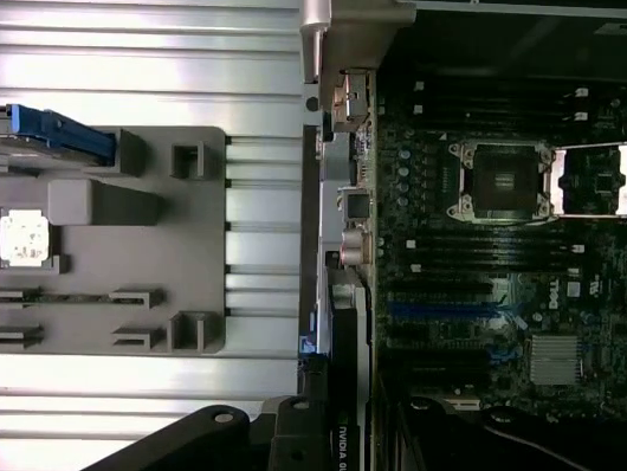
**Question:** What's the camera depth reading for the spot at column 84, row 201 in cm? Just the number.
**Answer:** 29

**Question:** Which is nearest the camera out of the spot at column 348, row 438 and the spot at column 618, row 171?
**Answer:** spot at column 348, row 438

**Question:** Between the spot at column 207, row 392 and the gpu @ column 348, row 356, which is at greater depth?
**Answer:** spot at column 207, row 392

**Question:** Tell me how far it is between the gpu @ column 348, row 356 and the spot at column 303, row 21. Report lengths in cm. Just the number.
**Answer:** 20

